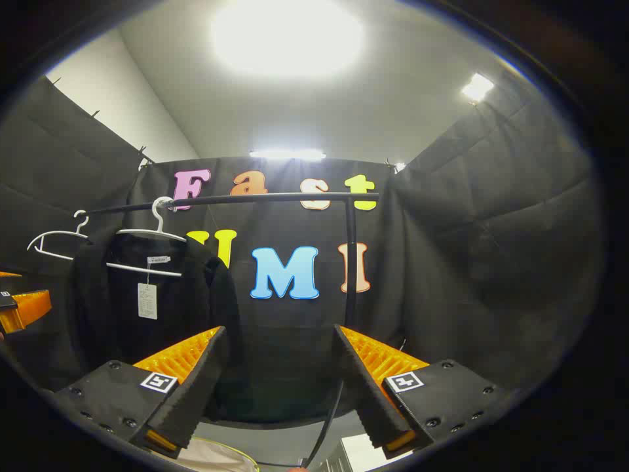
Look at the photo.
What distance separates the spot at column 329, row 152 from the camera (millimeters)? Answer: 3037 mm
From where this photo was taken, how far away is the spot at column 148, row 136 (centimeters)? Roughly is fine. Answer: 158 cm
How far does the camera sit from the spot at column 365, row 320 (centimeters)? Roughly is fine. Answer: 99 cm
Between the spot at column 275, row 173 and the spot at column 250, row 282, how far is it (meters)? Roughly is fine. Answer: 0.76 m
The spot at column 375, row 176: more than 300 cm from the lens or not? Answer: no
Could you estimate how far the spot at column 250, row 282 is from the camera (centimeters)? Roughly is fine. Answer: 97 cm
